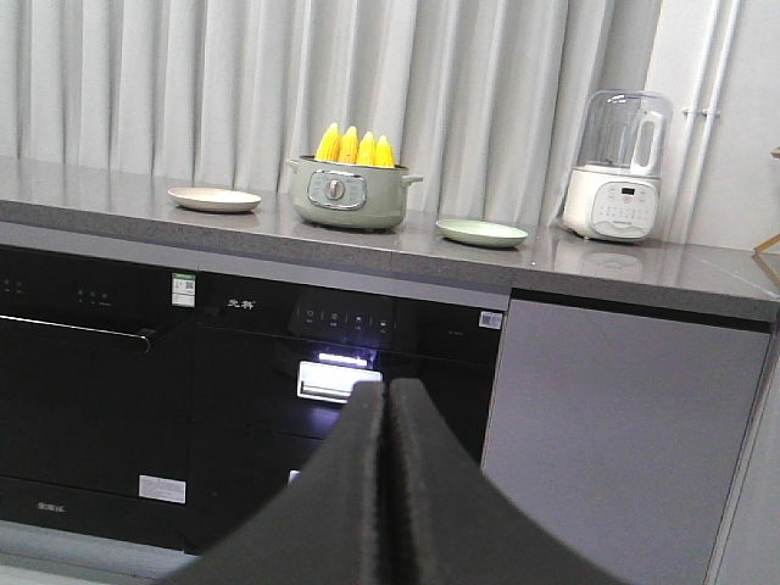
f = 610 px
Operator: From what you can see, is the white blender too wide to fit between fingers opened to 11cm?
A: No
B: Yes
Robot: B
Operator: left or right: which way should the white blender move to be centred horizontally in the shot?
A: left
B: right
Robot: A
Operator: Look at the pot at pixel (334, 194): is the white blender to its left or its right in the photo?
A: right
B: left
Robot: A
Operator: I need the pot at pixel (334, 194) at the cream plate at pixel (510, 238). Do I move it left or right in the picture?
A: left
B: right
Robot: B
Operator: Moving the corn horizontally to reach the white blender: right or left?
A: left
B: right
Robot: B
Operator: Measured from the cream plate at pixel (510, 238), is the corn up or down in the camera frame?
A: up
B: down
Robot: A
